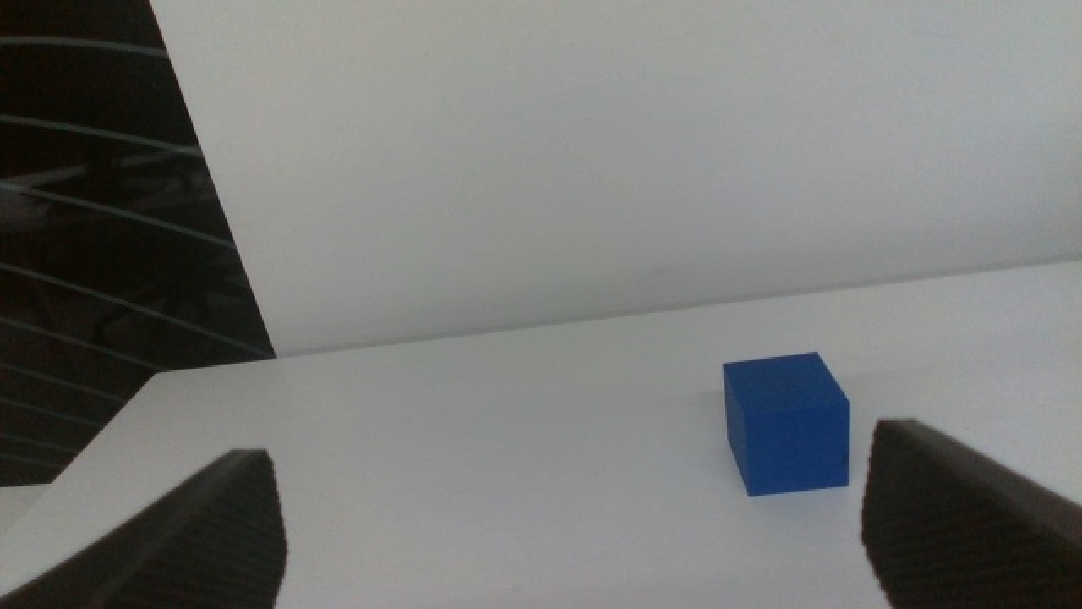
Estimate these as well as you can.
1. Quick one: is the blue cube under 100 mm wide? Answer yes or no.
Yes
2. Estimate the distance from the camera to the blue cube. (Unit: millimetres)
368
